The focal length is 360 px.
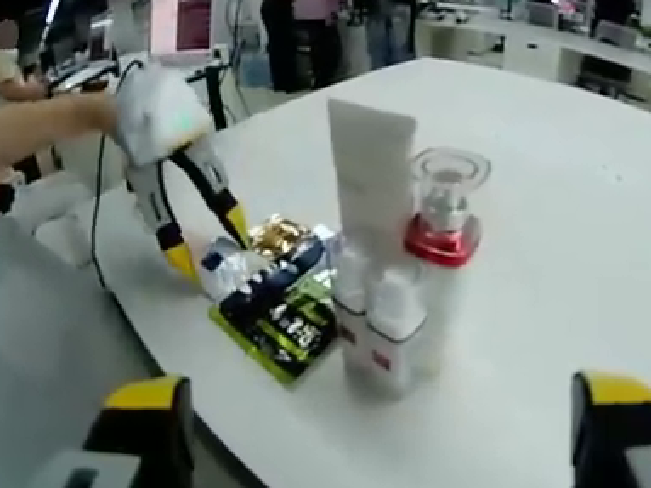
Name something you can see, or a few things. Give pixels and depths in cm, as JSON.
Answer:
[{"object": "pouch", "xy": [272, 313], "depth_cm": 31.5}, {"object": "tube", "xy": [364, 181], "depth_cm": 19.4}]

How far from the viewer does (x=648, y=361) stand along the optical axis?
0.202 meters

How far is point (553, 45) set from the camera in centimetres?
164.7

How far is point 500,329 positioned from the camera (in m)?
0.268

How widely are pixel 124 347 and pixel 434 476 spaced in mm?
297

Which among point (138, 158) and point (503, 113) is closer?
point (138, 158)

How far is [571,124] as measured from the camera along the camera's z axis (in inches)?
22.97

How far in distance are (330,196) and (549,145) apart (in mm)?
397

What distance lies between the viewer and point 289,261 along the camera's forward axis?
14.48 inches

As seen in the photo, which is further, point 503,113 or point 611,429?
point 503,113

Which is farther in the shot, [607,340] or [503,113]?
[503,113]

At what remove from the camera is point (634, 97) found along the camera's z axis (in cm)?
203.8

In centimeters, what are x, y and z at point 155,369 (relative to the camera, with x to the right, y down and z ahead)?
(-15.9, 11.5, 28.9)

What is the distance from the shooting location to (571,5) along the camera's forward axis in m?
2.799

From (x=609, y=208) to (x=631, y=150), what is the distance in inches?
10.89

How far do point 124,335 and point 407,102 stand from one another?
2.206 ft

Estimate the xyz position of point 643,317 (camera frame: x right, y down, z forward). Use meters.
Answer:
(0.298, 0.078, 0.236)

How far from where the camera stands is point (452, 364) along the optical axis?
0.252m
